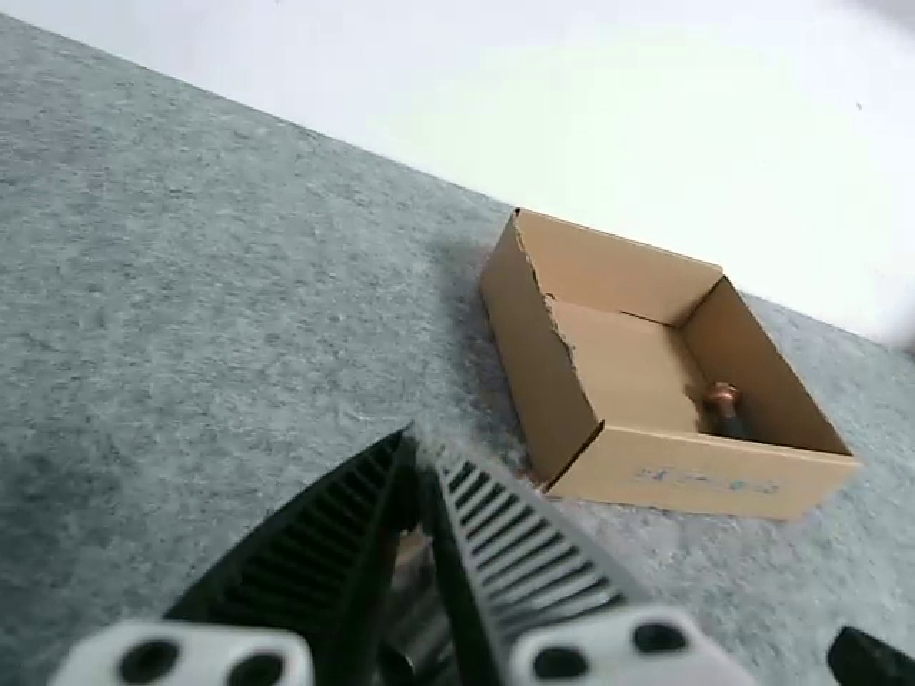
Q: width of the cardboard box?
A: 17.9 centimeters.
